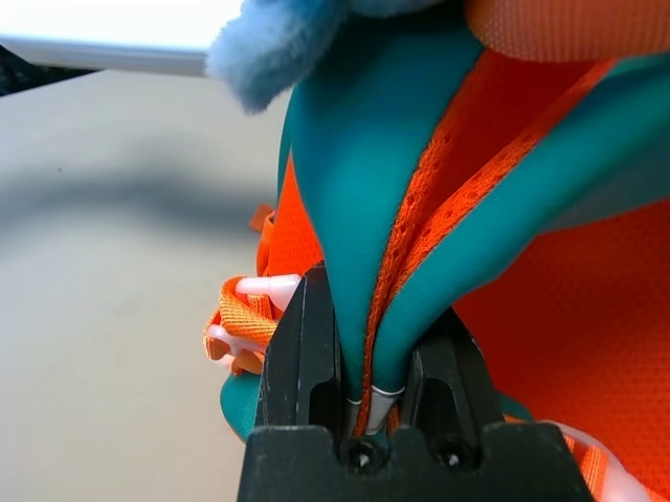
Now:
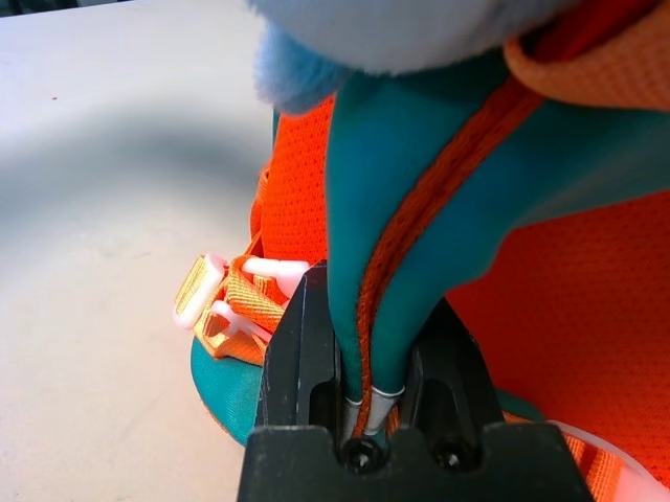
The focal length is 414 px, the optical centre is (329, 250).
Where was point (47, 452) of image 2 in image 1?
[66, 471]
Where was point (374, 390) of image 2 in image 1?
moved
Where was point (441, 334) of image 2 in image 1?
on the gripper
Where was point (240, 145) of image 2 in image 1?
[233, 179]
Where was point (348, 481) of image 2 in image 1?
on the gripper
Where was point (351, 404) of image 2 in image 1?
moved
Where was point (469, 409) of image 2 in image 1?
on the gripper
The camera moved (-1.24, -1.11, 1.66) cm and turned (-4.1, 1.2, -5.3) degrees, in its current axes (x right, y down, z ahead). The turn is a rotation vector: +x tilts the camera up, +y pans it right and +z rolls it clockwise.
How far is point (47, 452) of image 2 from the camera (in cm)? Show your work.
Match in image 1: (66, 471)
Lens distortion: small
Corrected for the turn = (66, 471) rotated by (4.1, -1.2, 5.3) degrees = (45, 412)
Shift in y = 412 - 452 = -40 px
Pixels from centre = 412 - 250 = 162 px
Depth = (focal length · move down - pixels from centre · move ahead) / shift = (414 · (-1.11) - 162 · 1.66) / (-40) = (-459.54 - 268.92) / (-40) = -728.46 / (-40) = 18.2 cm
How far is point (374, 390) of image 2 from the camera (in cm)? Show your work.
Match in image 1: it moved, so can't triangulate
Depth ≈ 8.9 cm
